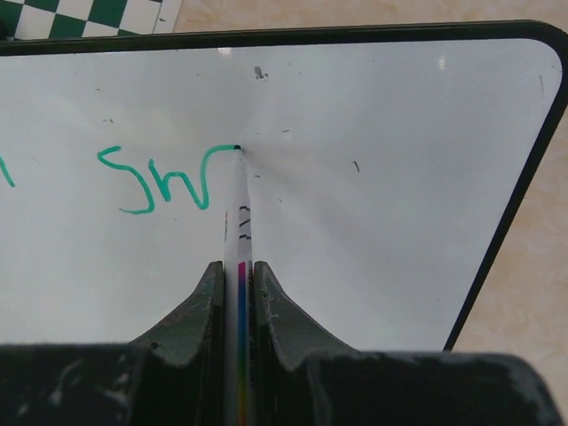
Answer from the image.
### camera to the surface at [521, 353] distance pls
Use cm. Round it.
about 37 cm

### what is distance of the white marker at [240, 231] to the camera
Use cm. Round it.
about 15 cm

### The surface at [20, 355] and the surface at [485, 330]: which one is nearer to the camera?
the surface at [20, 355]

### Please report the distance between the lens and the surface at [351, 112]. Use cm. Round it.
about 16 cm

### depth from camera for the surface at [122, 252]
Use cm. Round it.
about 23 cm

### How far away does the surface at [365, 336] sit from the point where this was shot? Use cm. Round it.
about 27 cm

